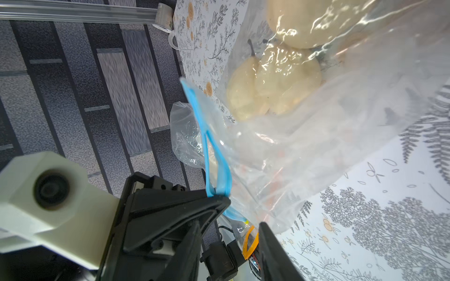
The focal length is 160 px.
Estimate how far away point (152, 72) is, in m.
0.619
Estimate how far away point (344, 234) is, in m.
0.210
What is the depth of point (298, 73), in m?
0.171
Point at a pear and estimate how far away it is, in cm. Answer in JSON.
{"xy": [288, 79], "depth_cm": 17.6}
